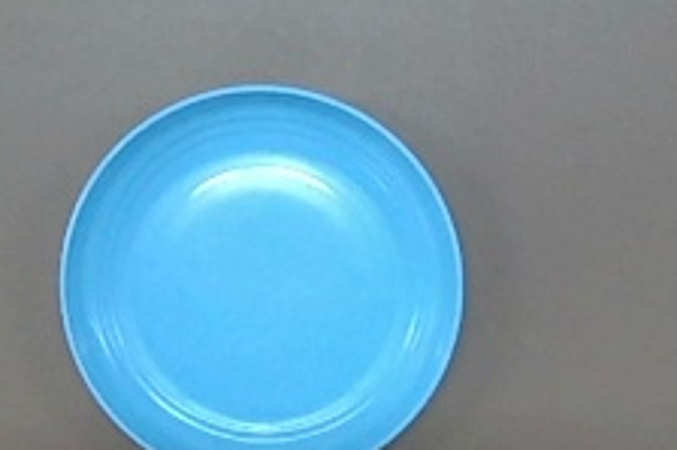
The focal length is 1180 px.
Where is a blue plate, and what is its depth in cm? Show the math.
Pixel: (261, 246)
Edges: (120, 144), (402, 426)
Size in pixels = √((402 − 120)² + (426 − 144)²) = 399 px
True size ≈ 19.6 cm
Distance = focal length × true size / size in pixels = 1180 × 19.6 / 399 = 58.0 cm
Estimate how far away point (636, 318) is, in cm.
60.1
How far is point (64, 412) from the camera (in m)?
0.611
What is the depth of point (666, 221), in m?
0.593
